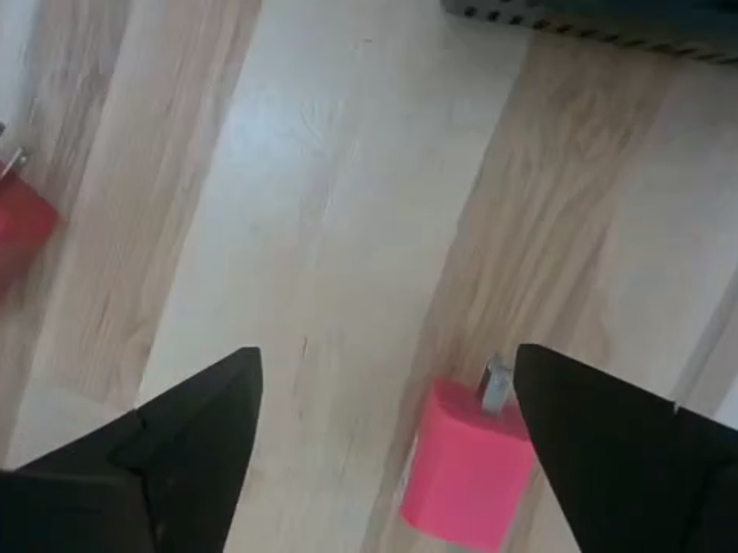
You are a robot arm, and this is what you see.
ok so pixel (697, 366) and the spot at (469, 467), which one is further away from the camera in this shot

It would be pixel (697, 366).

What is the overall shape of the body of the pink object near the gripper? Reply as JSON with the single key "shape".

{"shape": "roughly rectangular block"}

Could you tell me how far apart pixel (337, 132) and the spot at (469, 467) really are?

Best guess: 118 mm.

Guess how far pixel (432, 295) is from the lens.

The depth is 179 mm.

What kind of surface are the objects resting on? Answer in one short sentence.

They are resting on a light wooden surface with visible grain.

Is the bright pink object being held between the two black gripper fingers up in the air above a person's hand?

No, it isn't.

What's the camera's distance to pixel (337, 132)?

174 mm from the camera.

